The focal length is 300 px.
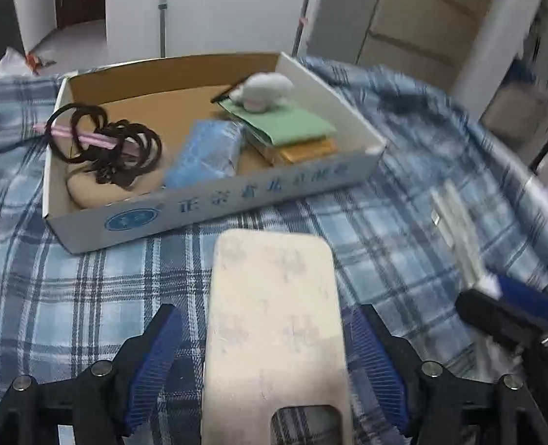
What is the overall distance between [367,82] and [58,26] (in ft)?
13.69

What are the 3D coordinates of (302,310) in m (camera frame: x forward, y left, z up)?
(0.156, -0.015, -0.047)

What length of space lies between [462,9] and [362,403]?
4.286 ft

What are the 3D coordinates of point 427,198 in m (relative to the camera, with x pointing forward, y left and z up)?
(0.249, -0.141, 0.023)

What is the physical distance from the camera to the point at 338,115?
0.26m

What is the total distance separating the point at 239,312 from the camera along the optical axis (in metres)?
0.15

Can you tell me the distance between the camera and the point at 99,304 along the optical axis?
0.14 metres

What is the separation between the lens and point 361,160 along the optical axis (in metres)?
0.22

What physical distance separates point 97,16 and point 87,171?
157.57 inches

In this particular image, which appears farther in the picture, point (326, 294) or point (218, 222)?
point (218, 222)

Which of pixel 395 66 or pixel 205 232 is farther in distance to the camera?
pixel 395 66

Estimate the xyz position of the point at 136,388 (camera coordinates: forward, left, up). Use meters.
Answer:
(0.067, 0.038, -0.046)

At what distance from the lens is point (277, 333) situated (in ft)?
0.48

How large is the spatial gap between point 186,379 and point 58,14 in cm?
429.6

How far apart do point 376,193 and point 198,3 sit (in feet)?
4.05

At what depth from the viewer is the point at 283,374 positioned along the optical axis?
132 millimetres

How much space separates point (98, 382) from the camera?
6.4 centimetres

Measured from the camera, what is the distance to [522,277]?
0.23 meters

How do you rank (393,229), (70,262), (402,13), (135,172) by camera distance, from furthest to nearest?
1. (402,13)
2. (393,229)
3. (135,172)
4. (70,262)

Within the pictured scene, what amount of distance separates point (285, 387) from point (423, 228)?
178 millimetres

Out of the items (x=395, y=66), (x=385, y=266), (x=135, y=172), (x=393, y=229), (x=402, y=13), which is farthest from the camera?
(x=395, y=66)

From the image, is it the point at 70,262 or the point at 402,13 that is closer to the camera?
the point at 70,262

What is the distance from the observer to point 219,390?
0.397 feet
